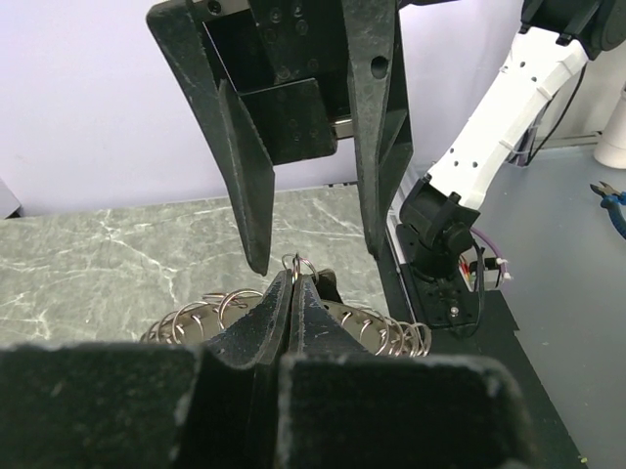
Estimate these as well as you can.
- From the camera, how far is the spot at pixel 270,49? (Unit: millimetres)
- 168 millimetres.
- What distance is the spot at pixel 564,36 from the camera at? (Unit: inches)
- 14.5 inches.
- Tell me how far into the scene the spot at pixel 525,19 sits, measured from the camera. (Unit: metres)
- 0.392 metres.
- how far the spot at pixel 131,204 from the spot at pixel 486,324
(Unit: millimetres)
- 700 millimetres.
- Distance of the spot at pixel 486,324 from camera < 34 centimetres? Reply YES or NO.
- NO.
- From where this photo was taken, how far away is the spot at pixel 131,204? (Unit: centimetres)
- 79.7 centimetres.
